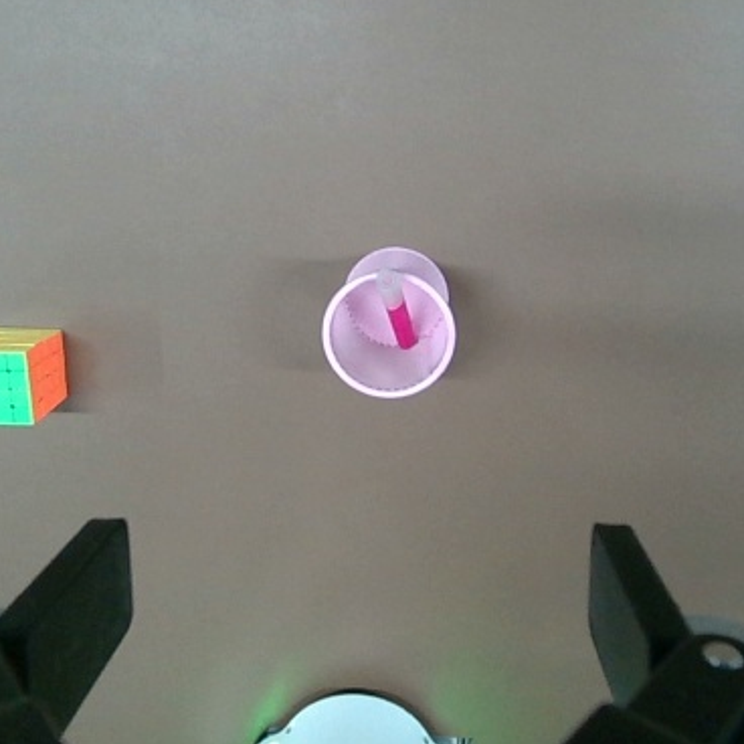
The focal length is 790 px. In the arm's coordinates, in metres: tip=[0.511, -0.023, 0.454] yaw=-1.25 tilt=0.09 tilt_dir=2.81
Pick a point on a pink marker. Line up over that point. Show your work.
Pink marker: at (389, 282)
Where the gripper would land: (423, 283)
Error right in the image ≈ -0.023 m
Error up in the image ≈ -0.001 m
Image right, in the arm's axes = (cos(yaw), sin(yaw)) = (cos(-1.25), sin(-1.25)) = (0.315, -0.949)
Image up, in the arm's axes = (-sin(yaw), cos(yaw)) = (0.949, 0.315)
Move = error right * image right + error up * image up = -0.023 * (0.315, -0.949) + (-0.001) * (0.949, 0.315) = (-0.008, 0.022) m
Goal = tip + move = (0.511, -0.023) + (-0.008, 0.022) = (0.503, -0.001) m
Length of the move = sqrt((-0.008)^2 + 0.022^2) = 0.023 m
Already lined up (within 0.02 m)? 0.023 >= 0.02, so no
